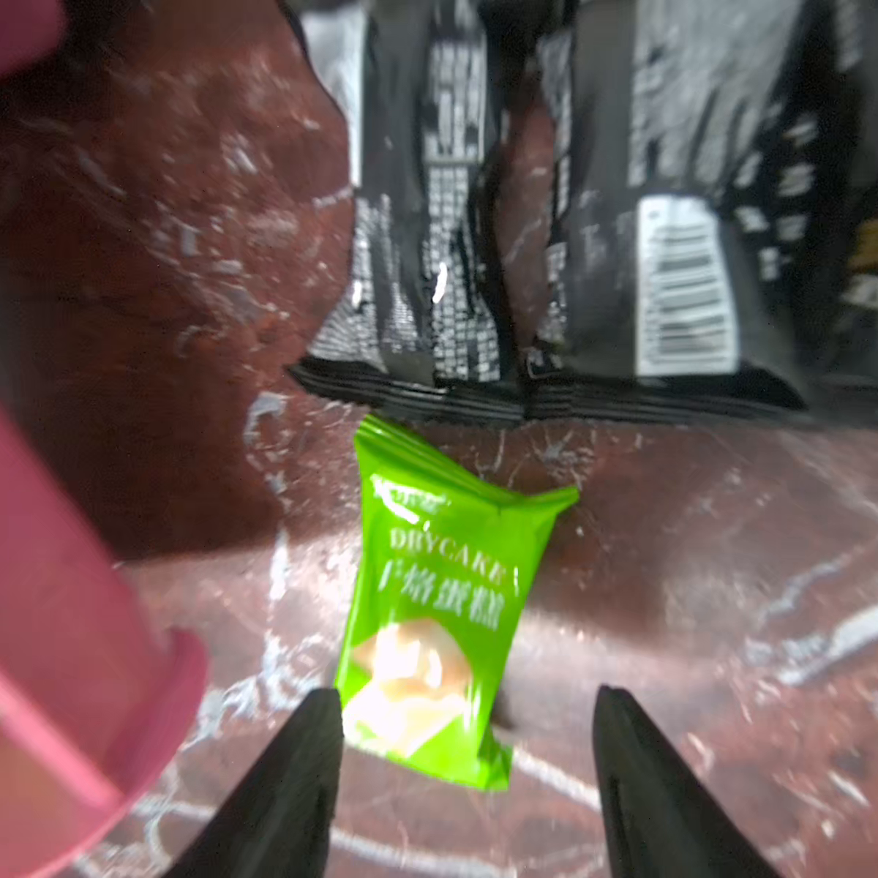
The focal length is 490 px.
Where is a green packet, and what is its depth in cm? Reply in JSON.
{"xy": [455, 535], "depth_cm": 10.7}
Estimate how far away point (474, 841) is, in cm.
14.1
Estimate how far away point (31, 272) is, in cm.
13.4
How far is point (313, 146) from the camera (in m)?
0.114
